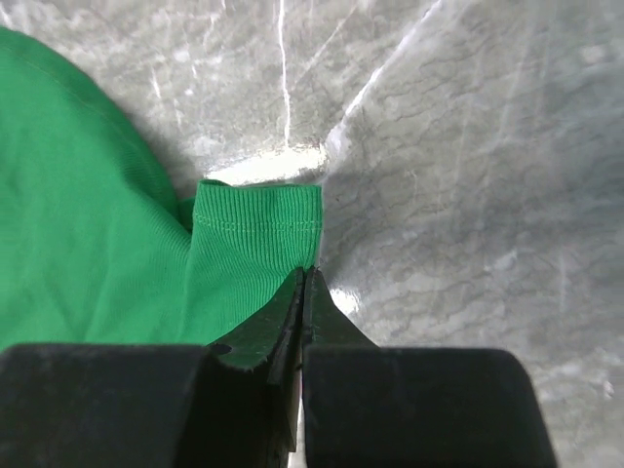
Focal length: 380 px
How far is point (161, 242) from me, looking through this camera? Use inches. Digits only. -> 8.5
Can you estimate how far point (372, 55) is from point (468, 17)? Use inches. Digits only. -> 1.8
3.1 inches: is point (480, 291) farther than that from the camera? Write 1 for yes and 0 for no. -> 1
